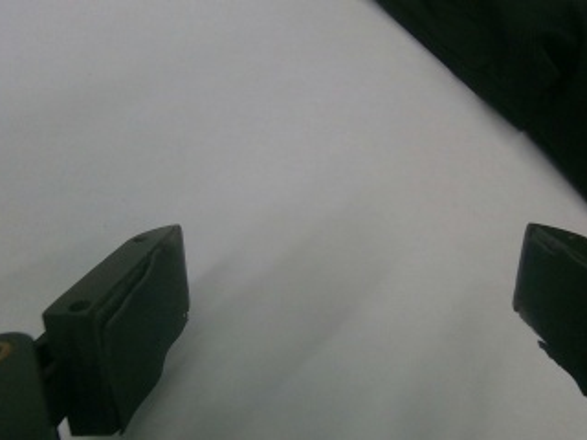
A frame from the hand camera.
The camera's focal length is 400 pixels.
the point at column 490, row 35 depth (from camera) (cm):
21.5
est. distance the point at column 296, row 332 to the point at column 494, row 114 (cm):
16.3
measured depth of the point at column 92, row 158 (cm):
13.3
the point at column 490, row 35 to the point at column 92, row 158 dist (cm):
21.0
the point at column 494, row 114 camera depth (cm):
20.7
true distance the point at column 545, row 182 to the point at column 534, row 204 (cm):
1.9
range to the point at column 545, row 182 (cm):
19.4
